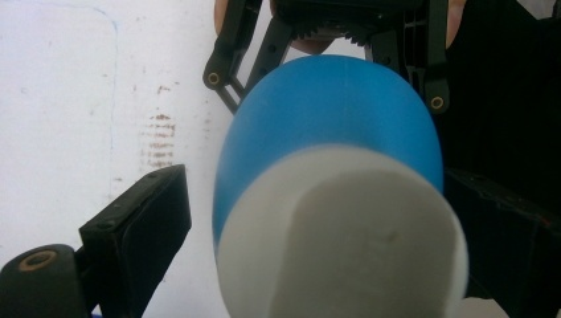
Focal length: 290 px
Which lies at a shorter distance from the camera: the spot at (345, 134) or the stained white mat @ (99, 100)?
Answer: the spot at (345, 134)
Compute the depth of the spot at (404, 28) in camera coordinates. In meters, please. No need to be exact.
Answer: approximately 0.12 m
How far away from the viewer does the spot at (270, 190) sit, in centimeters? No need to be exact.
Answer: approximately 6 cm
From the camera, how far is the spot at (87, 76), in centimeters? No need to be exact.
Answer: approximately 34 cm
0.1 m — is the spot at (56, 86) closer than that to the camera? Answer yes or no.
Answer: no
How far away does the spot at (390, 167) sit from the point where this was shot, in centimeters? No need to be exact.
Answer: approximately 6 cm
